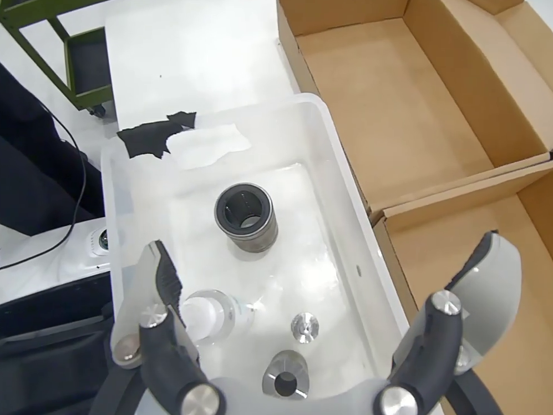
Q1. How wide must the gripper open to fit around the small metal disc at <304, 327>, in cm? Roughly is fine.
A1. 3 cm, roughly.

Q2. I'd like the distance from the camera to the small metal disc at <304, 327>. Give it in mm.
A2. Its depth is about 269 mm.

